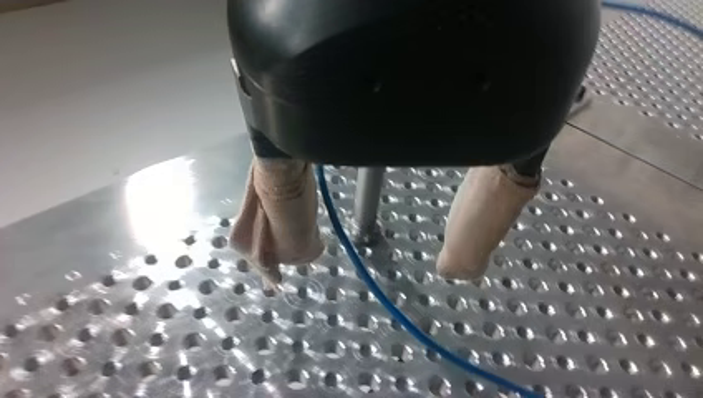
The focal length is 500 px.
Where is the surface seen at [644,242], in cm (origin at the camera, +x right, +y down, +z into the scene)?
(15.8, 1.6, 27.9)

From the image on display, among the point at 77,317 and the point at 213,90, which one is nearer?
the point at 77,317

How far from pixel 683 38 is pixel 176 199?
1.787 ft

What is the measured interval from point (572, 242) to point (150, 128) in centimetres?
25.9

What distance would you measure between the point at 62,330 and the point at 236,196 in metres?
0.105

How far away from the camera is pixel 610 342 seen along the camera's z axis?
228 mm

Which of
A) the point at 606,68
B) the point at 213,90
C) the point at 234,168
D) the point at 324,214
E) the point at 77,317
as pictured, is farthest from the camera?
the point at 606,68

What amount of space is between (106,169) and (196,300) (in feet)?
0.364

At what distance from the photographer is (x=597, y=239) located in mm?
277

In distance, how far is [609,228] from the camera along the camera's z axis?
28.6 cm

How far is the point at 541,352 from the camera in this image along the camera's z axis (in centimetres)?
21.9

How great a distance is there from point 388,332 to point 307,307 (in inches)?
1.47

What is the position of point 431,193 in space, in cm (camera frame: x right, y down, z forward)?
(4.3, -1.2, 29.3)

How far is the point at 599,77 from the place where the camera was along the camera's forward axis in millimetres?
436

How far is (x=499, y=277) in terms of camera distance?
24.9 centimetres

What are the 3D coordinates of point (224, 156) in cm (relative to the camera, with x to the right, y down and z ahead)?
(-7.8, -3.4, 29.8)

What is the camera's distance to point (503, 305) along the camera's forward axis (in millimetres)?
236

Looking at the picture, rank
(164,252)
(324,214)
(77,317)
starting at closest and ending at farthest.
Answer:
(77,317)
(164,252)
(324,214)

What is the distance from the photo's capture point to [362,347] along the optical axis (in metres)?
0.211

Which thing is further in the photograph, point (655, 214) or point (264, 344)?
point (655, 214)

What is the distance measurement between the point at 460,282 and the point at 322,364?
8.0 centimetres

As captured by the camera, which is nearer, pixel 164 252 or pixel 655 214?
pixel 164 252

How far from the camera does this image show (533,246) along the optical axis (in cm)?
26.8
